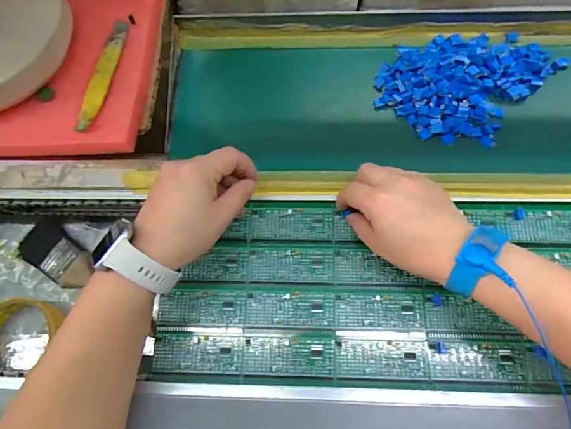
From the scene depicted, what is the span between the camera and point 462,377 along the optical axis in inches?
13.83

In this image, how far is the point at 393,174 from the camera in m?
0.342

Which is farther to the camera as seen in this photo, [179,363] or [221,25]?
[221,25]

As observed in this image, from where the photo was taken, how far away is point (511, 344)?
1.172 ft

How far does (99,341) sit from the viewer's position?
11.96 inches

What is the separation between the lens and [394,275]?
14.98 inches

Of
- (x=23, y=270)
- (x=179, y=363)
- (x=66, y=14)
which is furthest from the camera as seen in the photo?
(x=23, y=270)

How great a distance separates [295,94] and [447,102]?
0.156 meters

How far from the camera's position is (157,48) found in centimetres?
44.7

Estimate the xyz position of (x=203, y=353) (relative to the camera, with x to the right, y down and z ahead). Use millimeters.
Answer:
(-73, 123, 366)

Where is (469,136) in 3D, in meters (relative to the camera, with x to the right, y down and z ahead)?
(0.181, -0.077, 0.408)

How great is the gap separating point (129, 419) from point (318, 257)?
0.681 feet

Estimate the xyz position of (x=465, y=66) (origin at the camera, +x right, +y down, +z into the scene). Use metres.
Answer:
(0.182, -0.149, 0.416)

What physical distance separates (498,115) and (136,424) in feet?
1.440

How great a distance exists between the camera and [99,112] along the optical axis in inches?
15.77

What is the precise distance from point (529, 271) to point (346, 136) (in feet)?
0.707

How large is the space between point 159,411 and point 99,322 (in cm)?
9.9

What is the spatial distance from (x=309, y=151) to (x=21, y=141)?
0.287m

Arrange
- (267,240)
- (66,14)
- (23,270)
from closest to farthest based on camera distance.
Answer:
(267,240), (66,14), (23,270)

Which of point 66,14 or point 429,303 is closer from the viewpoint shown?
point 429,303

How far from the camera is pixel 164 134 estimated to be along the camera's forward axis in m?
0.435

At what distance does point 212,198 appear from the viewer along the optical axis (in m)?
0.318
